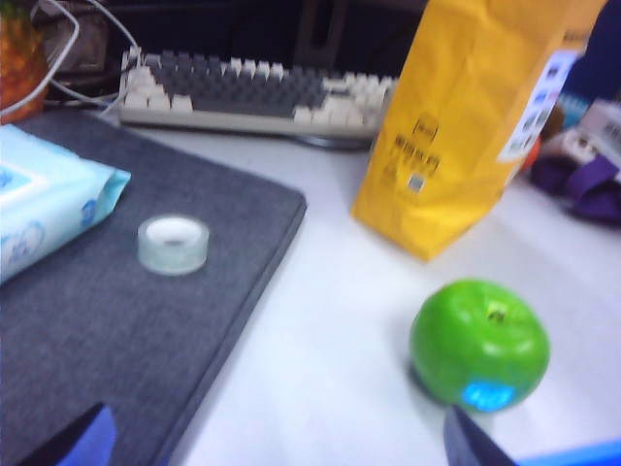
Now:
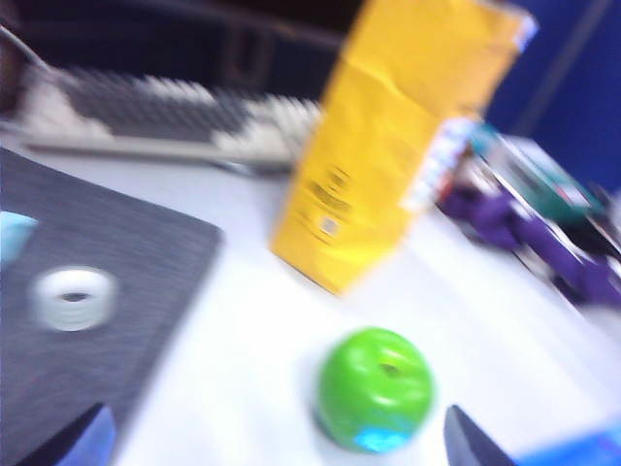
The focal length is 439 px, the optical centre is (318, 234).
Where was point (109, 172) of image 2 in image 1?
[196, 145]
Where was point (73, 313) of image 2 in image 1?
[173, 258]
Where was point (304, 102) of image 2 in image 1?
[379, 79]
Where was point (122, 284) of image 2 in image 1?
[215, 237]
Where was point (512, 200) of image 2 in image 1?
[614, 168]
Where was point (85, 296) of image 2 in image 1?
[185, 243]
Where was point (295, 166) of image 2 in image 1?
[374, 136]
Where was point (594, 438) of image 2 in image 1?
out of view
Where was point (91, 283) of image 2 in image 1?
[189, 232]
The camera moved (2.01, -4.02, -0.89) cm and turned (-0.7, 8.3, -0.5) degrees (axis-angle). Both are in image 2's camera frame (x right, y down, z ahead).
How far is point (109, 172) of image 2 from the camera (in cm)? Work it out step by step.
In image 1: (196, 145)
Lens distortion: small
Without the rotation = (196, 145) rotated by (0.7, -8.3, 0.5) degrees = (125, 133)
Disparity in y = 133 - 172 = -39 px
Pixels from centre = 133 - 234 = -101 px
Depth = (focal length × move down - pixels from centre × move ahead) / disparity = (439 × (-4.02) - (-101) × (-0.89)) / (-39) = (-1764.78 - 89.89) / (-39) = -1854.67 / (-39) = 47.6 cm
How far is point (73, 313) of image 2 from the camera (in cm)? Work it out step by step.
In image 1: (173, 258)
Lens distortion: small
Without the rotation = (173, 258) rotated by (0.7, -8.3, 0.5) degrees = (98, 252)
Disparity in y = 252 - 313 = -61 px
Pixels from centre = 252 - 234 = 18 px
Depth = (focal length × move down - pixels from centre × move ahead) / disparity = (439 × (-4.02) - 18 × (-0.89)) / (-61) = (-1764.78 - (-16.02)) / (-61) = -1748.76 / (-61) = 28.7 cm
